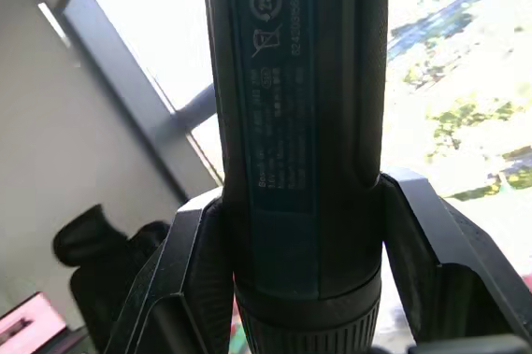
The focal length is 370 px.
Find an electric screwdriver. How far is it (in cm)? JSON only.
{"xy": [298, 13], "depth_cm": 6.4}
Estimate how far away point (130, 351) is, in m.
0.06
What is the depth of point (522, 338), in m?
0.05
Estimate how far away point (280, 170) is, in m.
0.07
